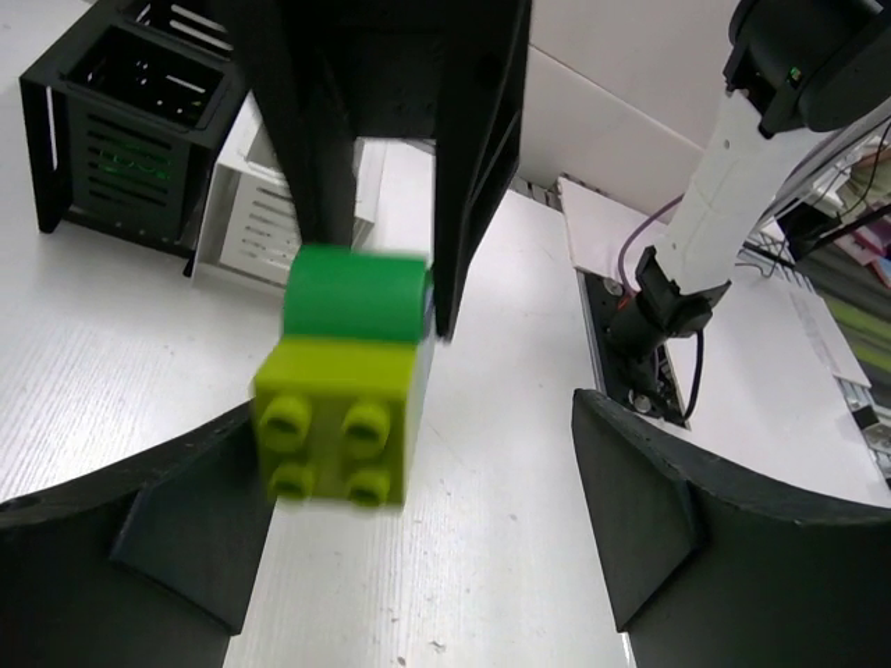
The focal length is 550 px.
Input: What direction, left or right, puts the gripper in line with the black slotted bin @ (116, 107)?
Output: left
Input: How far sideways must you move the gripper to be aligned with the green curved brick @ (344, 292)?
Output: left by 0.018 m
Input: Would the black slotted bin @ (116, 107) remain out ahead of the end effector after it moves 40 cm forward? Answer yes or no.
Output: no
